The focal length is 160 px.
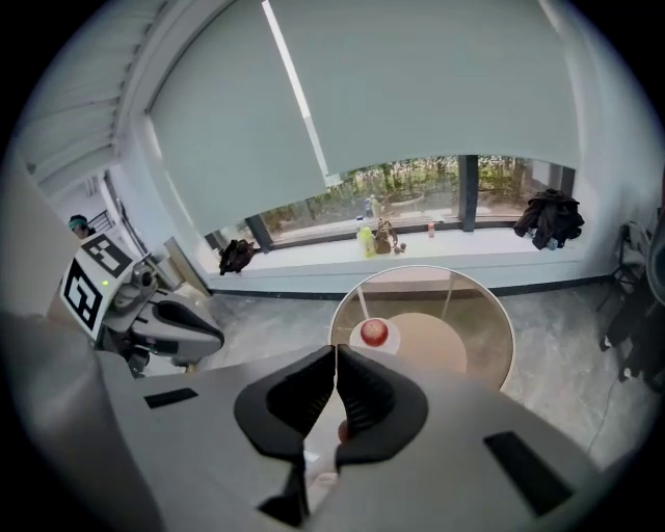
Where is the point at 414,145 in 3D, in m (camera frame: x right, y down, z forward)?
(0.429, -0.657, 0.671)

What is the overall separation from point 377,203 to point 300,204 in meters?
0.631

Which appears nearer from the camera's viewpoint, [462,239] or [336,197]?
[462,239]

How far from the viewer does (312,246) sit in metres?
1.320

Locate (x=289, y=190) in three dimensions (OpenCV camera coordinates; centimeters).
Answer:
(-31.6, -53.7, 101.0)

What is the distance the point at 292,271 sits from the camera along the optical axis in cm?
121.3

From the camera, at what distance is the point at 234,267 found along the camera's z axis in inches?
53.26

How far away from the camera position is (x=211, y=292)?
204.7cm

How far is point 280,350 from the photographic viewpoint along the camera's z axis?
1086mm

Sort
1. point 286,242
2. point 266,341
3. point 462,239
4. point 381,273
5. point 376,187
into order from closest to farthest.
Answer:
point 381,273
point 462,239
point 376,187
point 266,341
point 286,242

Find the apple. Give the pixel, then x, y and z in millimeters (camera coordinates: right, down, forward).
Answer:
(374, 333), at (113, 186, 419)

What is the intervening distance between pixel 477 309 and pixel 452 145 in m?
0.832

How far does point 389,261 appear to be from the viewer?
36.17 inches

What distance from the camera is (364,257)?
99.6 cm

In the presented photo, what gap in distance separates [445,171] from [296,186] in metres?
1.013

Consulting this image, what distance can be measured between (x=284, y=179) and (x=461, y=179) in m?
1.176

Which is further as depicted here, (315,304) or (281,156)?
(315,304)

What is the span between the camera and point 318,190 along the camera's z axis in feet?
3.169
